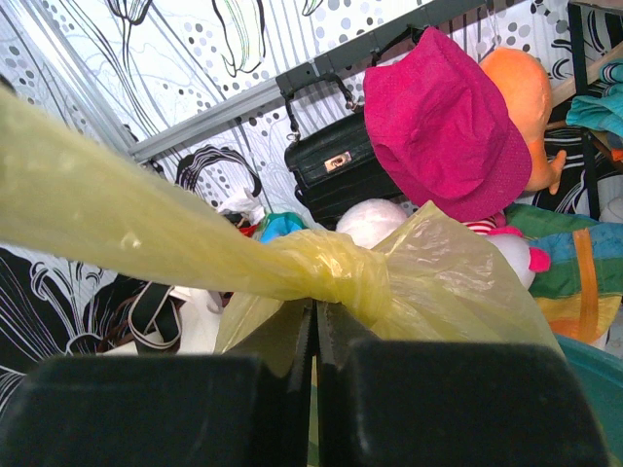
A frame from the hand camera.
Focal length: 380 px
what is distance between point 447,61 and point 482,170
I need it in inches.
approx. 5.4 in
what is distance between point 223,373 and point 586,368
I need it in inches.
approx. 8.9 in
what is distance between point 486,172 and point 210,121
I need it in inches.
approx. 18.0 in
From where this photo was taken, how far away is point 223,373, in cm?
approx. 3.3 cm
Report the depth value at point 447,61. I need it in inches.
approx. 16.3 in
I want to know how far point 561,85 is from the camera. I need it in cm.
approx. 50.7 cm
